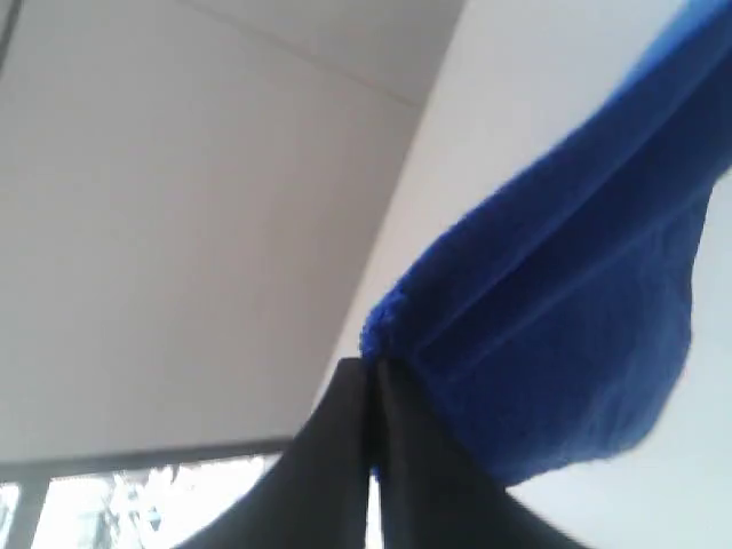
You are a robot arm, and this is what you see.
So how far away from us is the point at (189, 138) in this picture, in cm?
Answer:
About 81.5 cm from the camera.
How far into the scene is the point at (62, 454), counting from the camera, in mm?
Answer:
The camera is 861 mm from the point at (62, 454).
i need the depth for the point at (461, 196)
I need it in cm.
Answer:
That's 62.8 cm.
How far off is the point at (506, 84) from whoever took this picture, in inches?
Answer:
Approximately 24.1 in.
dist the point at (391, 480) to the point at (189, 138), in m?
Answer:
Around 0.802 m, point to point.
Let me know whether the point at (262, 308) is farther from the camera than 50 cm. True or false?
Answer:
True.
